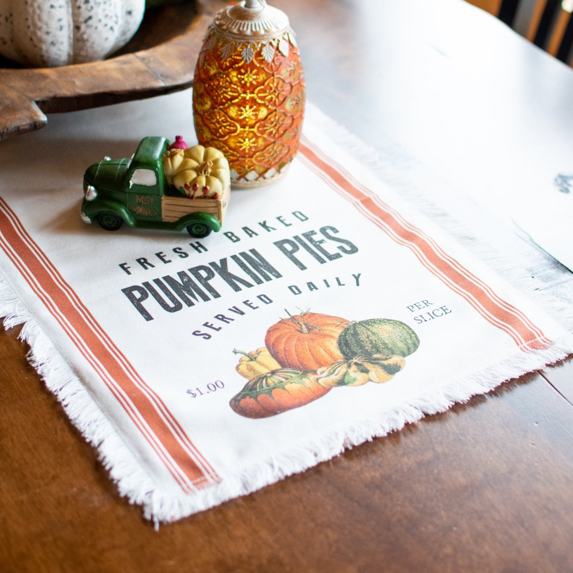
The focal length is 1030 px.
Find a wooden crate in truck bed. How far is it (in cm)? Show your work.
Pixel: (193, 207)
Endpoints: (161, 209), (228, 204)
Span in pixels = sqrt((228 - 161)^2 + (209 - 204)^2) = 67 px
Actual span ≈ 6.0 cm
Distance = focal length * actual span / span in pixels = 1030 * 6.0 / 67 = 92.2 cm
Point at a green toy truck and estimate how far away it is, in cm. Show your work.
Pixel: (151, 194)
Endpoints: (83, 185), (228, 203)
Span in pixels = sqrt((228 - 83)^2 + (203 - 185)^2) = 146 px
Actual span ≈ 12.9 cm
Distance = focal length * actual span / span in pixels = 1030 * 12.9 / 146 = 91.0 cm
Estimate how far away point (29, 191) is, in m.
0.968
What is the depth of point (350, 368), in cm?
80.9
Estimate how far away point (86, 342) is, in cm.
82.2
